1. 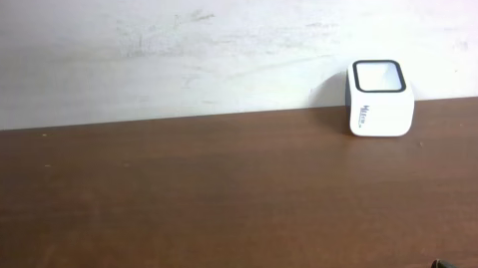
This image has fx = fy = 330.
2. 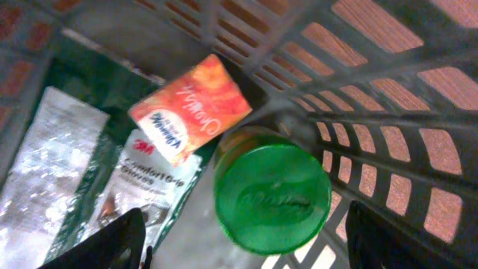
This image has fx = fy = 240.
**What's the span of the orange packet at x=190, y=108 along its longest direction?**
0.065 meters

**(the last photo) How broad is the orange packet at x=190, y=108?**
0.043 meters

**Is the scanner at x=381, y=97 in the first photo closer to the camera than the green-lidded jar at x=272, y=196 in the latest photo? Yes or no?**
no

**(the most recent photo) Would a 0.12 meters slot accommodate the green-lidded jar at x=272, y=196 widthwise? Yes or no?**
yes

